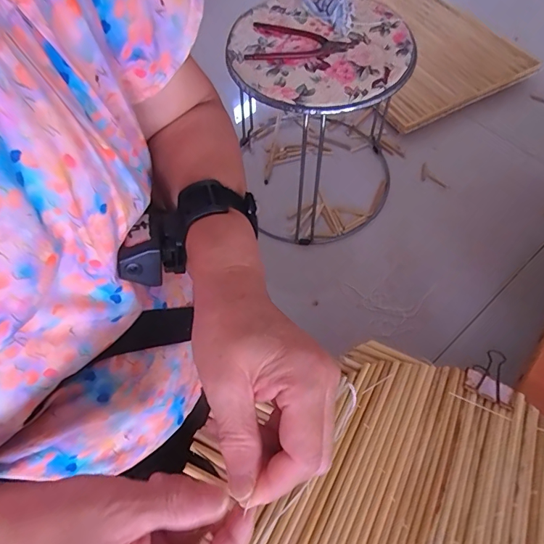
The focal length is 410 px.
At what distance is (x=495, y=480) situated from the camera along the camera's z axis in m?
0.374

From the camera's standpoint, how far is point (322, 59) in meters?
0.619

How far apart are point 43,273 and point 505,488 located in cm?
41.7

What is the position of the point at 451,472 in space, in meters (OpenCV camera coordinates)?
(0.166, 0.186, 0.378)

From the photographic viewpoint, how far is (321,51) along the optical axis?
0.622 m

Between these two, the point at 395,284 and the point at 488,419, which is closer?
the point at 488,419

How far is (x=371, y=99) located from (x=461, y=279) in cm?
43.4

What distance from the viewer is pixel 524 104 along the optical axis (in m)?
1.052

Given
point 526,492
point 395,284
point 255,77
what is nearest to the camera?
point 526,492

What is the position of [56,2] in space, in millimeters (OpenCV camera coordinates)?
(-109, -136, 206)

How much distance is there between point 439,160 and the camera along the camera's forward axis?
3.078ft

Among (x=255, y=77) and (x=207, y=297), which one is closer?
(x=207, y=297)

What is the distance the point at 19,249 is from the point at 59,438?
16.3cm

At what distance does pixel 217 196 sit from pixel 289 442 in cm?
17.3

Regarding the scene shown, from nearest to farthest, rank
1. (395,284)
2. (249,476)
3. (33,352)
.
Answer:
(249,476) → (33,352) → (395,284)

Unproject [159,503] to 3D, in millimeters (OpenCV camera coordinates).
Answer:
(-56, 116, 203)

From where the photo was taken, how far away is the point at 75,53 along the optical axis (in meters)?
0.228

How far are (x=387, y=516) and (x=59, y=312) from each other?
0.310 metres

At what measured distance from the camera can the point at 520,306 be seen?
0.766 metres

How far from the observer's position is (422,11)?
4.120ft

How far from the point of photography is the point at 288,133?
103.4cm

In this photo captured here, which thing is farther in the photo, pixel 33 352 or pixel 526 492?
pixel 526 492

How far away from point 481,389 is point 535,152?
779mm
